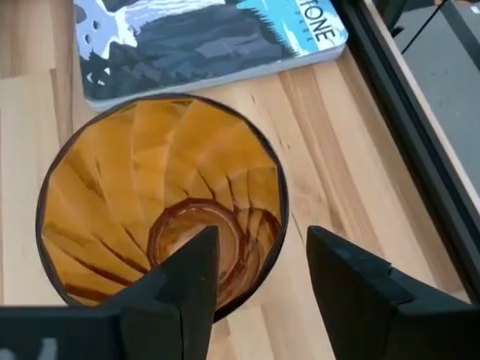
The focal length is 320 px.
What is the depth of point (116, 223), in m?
0.135
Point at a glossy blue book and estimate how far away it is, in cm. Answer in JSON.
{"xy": [210, 35], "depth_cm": 27.1}
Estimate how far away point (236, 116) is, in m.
0.124
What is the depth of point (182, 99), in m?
0.126
